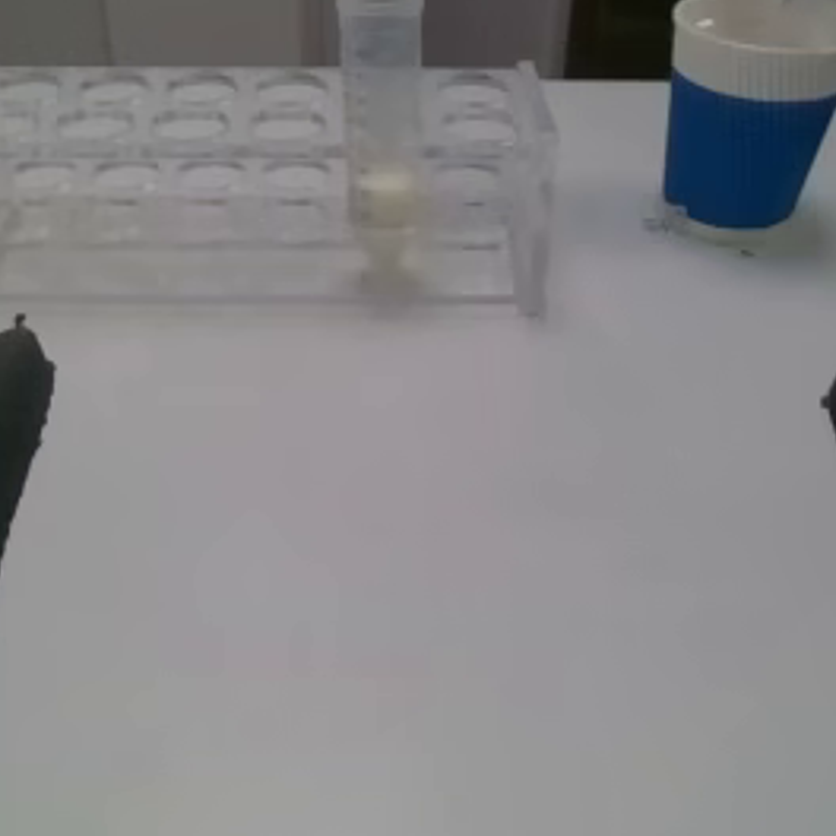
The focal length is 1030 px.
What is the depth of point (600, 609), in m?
0.298
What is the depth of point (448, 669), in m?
0.282
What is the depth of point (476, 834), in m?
0.245
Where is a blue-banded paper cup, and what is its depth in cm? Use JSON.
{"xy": [758, 87], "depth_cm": 40.6}
